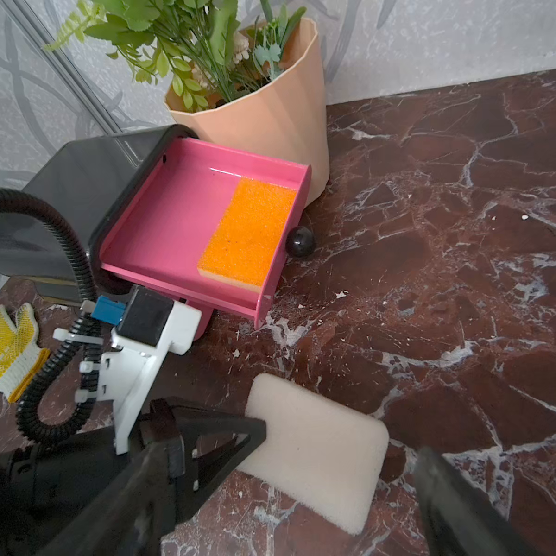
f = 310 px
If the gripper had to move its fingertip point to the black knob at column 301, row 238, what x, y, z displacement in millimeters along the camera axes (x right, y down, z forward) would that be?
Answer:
(13, -88, 198)
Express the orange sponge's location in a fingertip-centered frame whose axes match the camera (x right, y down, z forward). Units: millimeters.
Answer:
(-45, -74, 203)
